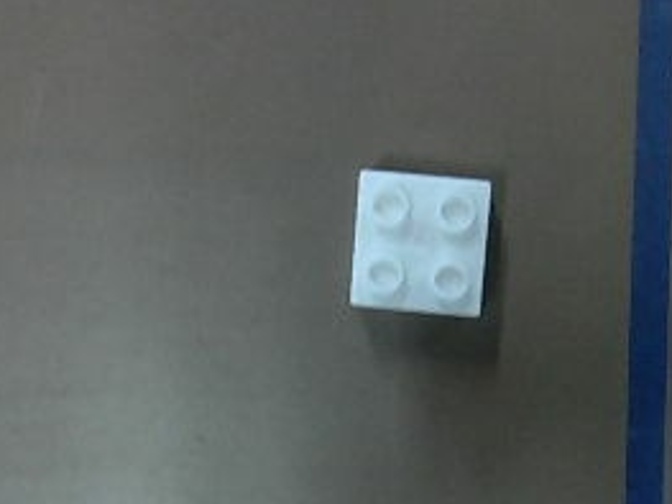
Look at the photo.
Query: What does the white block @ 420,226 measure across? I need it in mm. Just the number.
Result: 31
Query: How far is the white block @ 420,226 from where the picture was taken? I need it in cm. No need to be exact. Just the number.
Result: 29
